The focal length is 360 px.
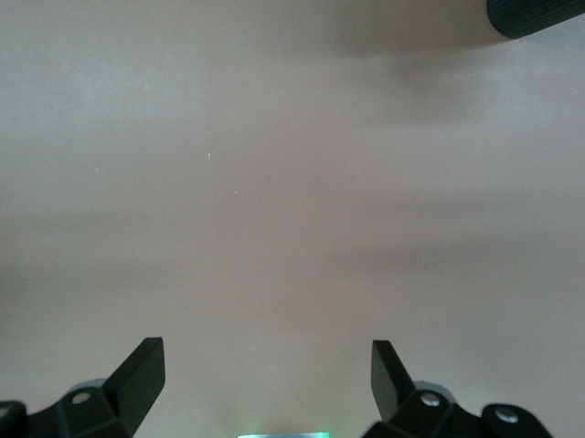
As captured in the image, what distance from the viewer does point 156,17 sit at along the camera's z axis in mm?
485

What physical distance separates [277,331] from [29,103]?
520 mm

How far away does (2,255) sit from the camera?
57.1 cm

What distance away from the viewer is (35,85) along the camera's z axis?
50.5 cm

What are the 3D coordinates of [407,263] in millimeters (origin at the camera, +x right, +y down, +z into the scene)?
(186, 71, 583)

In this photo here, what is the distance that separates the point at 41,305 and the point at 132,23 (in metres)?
0.48

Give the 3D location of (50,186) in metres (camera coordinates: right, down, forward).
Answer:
(-0.378, -0.053, 0.543)

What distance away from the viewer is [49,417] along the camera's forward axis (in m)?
0.11

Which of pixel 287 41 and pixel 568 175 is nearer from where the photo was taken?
pixel 287 41

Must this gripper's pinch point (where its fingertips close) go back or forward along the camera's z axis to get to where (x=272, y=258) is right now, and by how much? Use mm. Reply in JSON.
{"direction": "forward", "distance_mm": 414}

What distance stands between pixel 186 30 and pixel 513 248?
23.81 inches

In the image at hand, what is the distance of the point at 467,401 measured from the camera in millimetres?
656

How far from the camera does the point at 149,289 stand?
1.935ft

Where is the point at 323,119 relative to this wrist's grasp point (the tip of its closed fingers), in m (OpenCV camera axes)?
(0.053, -0.209, 0.359)

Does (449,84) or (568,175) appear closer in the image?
(449,84)

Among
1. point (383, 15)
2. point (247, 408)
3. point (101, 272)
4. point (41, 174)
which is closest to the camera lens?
point (383, 15)

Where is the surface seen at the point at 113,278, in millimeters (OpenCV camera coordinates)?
(-300, 97, 584)

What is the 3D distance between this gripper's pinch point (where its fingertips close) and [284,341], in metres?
0.48

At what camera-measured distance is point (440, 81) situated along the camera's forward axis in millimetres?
511

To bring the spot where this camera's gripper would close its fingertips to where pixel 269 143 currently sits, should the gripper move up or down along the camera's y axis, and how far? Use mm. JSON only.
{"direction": "up", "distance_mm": 175}

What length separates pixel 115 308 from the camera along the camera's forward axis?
0.60m

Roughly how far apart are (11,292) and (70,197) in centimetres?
20.5

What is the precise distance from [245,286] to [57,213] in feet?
1.05

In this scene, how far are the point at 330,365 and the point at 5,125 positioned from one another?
0.65 metres

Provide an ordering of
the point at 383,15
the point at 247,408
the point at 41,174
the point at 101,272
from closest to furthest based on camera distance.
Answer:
the point at 383,15
the point at 41,174
the point at 101,272
the point at 247,408

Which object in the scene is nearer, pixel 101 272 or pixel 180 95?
pixel 180 95

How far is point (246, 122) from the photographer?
523 mm
